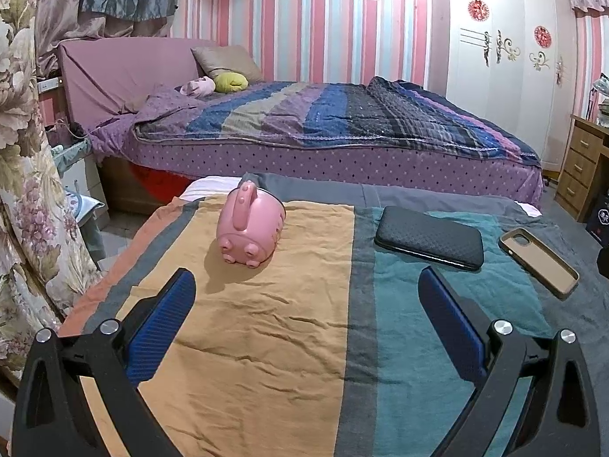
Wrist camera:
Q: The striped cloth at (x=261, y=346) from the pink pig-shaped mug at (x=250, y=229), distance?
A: 12.1 cm
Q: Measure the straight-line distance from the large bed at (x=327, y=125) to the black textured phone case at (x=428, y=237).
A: 67.5 cm
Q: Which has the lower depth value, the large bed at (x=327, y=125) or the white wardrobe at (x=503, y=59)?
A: the large bed
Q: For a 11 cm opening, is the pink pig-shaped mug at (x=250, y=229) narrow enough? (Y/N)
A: Y
